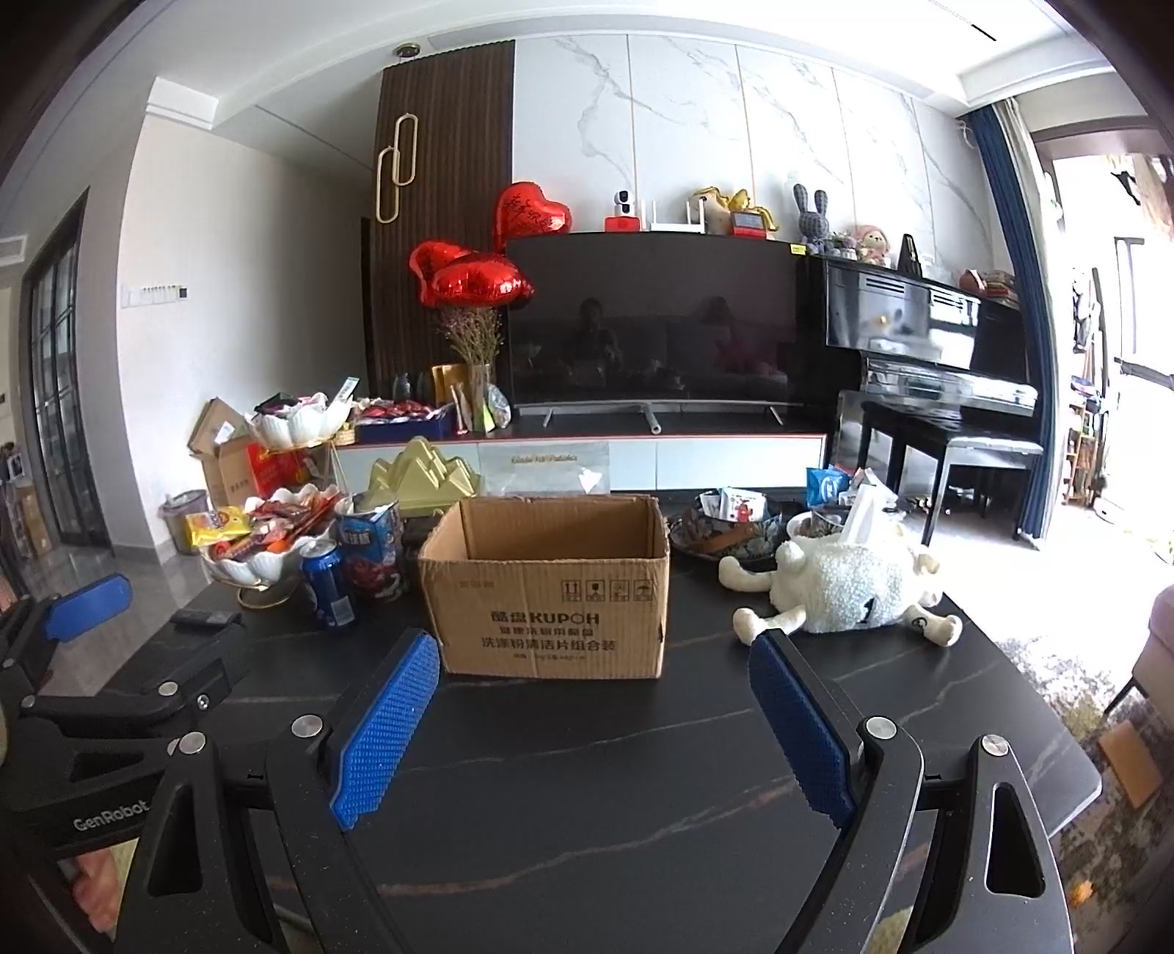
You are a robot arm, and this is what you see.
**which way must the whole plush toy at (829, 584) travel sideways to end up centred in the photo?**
left

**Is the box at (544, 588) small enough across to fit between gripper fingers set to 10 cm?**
No.

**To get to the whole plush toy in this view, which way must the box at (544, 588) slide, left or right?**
right

